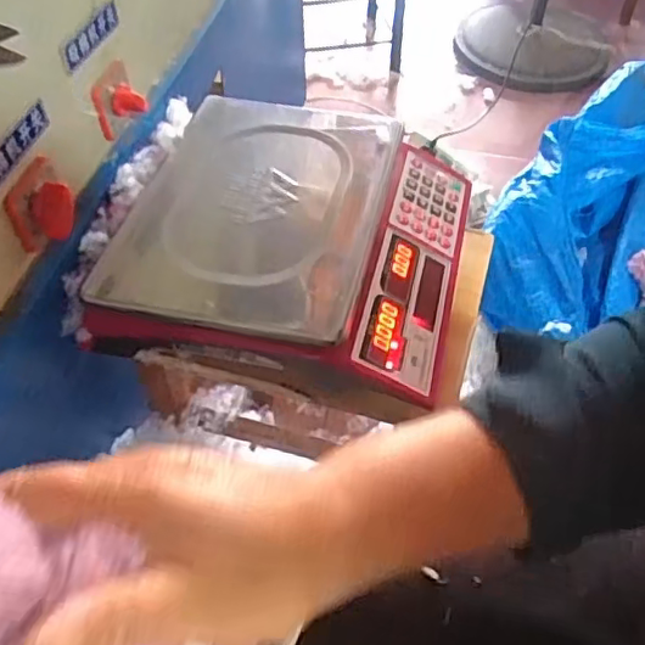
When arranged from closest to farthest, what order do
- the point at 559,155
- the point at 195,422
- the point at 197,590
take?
the point at 197,590 → the point at 195,422 → the point at 559,155

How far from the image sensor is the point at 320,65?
167.7 centimetres

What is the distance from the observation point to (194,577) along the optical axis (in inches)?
9.32

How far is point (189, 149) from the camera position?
716mm

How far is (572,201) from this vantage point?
1253 millimetres

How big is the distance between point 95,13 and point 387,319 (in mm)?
383

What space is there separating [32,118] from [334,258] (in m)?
0.270

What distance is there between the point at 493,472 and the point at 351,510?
0.214ft

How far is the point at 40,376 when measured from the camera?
2.680ft

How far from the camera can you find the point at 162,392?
78.9 centimetres

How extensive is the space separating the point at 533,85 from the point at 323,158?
1.207 metres

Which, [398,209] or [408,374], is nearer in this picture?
[408,374]

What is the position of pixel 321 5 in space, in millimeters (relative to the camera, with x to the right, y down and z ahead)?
(-3, -837, 1732)

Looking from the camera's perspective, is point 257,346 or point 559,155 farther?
point 559,155

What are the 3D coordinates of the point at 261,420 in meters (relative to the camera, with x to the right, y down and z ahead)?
(-0.066, 0.106, 0.831)

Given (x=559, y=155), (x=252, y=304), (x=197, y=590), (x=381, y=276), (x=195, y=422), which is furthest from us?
(x=559, y=155)

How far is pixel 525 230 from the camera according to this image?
1.153 metres

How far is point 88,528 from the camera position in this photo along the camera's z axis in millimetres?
241

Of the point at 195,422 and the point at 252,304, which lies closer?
the point at 252,304

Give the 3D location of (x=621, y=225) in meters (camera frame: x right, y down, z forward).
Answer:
(0.588, -0.189, 1.290)

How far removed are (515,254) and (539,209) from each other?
0.101 m

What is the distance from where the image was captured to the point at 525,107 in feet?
5.178

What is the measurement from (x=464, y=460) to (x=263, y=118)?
1.767 feet
